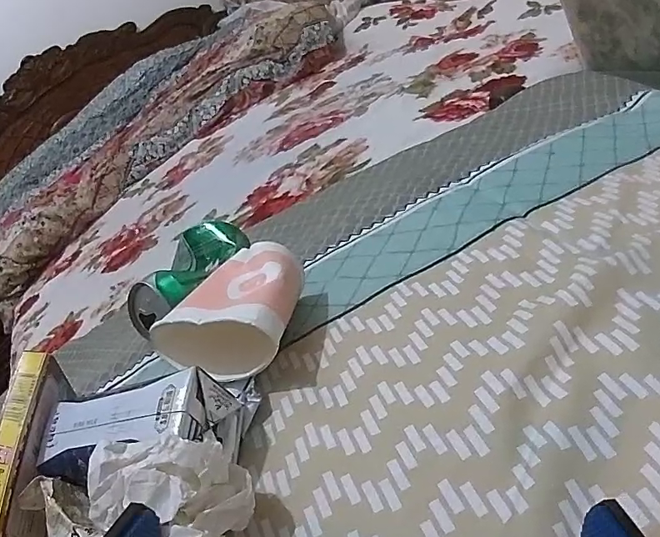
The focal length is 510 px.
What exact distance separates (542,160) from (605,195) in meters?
0.079

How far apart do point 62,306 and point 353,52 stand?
3.393 feet

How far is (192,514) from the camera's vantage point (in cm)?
17.7

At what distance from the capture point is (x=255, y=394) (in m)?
0.272

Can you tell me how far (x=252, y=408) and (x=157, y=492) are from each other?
91mm

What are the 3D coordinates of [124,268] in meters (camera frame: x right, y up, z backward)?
(-0.355, 0.011, -0.843)

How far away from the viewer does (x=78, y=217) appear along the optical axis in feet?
4.168

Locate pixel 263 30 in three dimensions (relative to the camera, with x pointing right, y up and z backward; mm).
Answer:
(-218, 768, -1512)

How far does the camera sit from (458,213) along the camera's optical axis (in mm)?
352

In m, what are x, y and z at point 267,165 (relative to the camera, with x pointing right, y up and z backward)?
(-0.111, 0.186, -0.904)

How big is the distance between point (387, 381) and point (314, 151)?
2.094 feet

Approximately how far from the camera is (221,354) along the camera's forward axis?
276 millimetres

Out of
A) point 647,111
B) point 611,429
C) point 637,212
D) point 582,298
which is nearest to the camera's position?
point 611,429

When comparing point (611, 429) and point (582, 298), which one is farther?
point (582, 298)

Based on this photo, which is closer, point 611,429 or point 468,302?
point 611,429

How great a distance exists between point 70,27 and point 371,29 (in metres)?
1.436

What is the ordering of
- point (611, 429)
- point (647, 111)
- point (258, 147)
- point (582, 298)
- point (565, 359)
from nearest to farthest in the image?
1. point (611, 429)
2. point (565, 359)
3. point (582, 298)
4. point (647, 111)
5. point (258, 147)

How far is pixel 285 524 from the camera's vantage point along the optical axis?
20.2cm

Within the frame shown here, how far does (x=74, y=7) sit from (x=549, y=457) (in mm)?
2518

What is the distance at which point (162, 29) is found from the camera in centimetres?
214.7

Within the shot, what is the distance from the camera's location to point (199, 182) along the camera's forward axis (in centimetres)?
104.5

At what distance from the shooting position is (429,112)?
28.89 inches

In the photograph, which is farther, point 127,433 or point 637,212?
point 637,212
